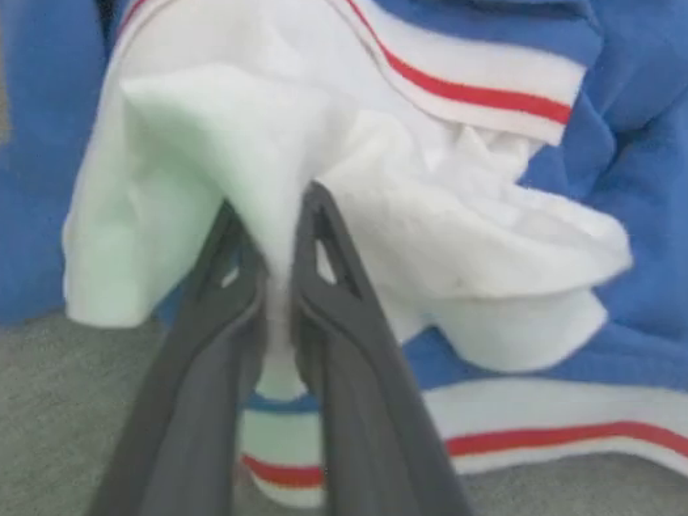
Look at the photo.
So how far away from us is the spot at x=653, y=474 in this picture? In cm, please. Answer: 18.1 centimetres.
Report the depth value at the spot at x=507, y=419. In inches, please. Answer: 6.3 inches.
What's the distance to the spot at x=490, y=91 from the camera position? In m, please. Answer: 0.140 metres.
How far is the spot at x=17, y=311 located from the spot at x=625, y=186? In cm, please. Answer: 14.5 centimetres.
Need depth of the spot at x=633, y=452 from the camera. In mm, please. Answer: 172 millimetres.
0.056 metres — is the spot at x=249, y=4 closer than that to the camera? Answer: Nope.
